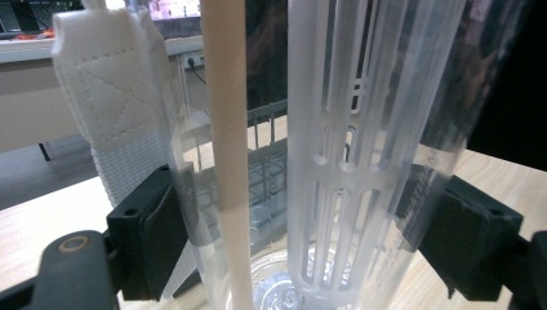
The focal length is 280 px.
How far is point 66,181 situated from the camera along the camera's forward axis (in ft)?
5.348

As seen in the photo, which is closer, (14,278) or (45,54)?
(14,278)

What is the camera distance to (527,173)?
0.364 meters

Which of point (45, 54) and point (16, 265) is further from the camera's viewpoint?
point (45, 54)

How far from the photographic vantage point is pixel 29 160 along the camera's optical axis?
184.2 centimetres

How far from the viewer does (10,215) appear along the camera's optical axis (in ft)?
1.062

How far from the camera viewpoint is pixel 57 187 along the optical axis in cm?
156.9

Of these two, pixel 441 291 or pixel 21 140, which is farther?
pixel 21 140

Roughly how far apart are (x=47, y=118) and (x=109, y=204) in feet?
4.208

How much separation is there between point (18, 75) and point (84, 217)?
4.091 feet

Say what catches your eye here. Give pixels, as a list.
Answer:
- clear bottle (323, 160)

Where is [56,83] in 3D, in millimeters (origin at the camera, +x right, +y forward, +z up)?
(-974, 1243, 322)

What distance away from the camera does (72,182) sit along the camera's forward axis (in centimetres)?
161.2

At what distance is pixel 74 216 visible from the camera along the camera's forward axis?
321mm

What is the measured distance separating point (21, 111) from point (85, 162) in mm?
679

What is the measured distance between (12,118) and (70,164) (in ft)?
2.183

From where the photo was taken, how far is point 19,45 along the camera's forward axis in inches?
43.78

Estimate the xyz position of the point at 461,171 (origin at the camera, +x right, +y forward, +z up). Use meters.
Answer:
(0.255, 0.378, -0.022)
